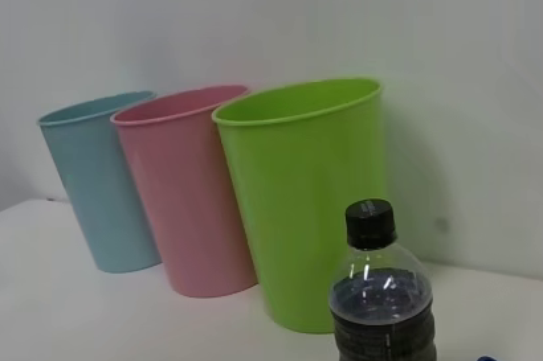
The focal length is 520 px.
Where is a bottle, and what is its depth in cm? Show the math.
Pixel: (384, 333)
Endpoints: (334, 336), (433, 320)
Span in pixels = sqrt((433 - 334)**2 + (336 - 320)**2) = 100 px
Actual span ~ 6.5 cm
Depth = focal length * actual span / span in pixels = 520 * 6.5 / 100 = 33.8 cm
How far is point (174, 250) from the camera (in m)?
0.604
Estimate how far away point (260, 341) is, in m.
0.524
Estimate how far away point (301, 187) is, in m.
0.448
